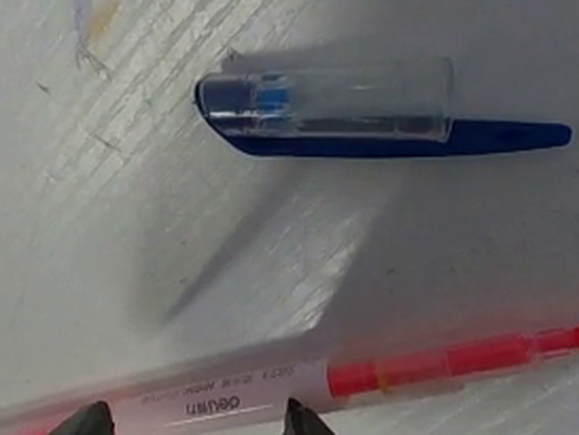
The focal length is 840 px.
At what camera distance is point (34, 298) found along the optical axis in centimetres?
16.2

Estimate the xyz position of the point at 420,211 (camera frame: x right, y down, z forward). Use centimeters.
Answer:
(2.0, -0.1, 13.0)

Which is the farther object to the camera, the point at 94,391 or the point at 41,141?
the point at 94,391

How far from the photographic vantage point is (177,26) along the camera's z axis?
12.6 cm

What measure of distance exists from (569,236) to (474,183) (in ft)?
0.053

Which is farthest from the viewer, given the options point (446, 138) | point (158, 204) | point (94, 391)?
point (94, 391)

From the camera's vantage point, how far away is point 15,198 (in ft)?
0.493

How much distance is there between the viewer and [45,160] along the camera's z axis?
0.473ft

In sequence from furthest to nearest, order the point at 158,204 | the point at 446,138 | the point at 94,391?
the point at 94,391
the point at 158,204
the point at 446,138

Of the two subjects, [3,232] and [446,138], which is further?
[3,232]

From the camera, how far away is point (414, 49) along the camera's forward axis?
118 mm

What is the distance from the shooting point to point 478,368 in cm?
13.9

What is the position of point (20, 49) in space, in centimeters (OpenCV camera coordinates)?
(-4.3, -2.7, 13.5)

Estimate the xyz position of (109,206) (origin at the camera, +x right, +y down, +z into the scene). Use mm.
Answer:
(-32, -2, 146)

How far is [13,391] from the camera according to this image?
0.178 m

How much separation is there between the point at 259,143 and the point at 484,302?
1.72 inches

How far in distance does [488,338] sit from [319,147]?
43 millimetres

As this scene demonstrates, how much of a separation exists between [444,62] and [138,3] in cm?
4.5

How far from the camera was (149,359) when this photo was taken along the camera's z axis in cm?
16.2

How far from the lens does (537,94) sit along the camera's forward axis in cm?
11.7

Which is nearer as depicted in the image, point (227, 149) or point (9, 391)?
point (227, 149)

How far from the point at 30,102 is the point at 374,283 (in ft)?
0.211

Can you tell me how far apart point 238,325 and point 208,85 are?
4.7 centimetres
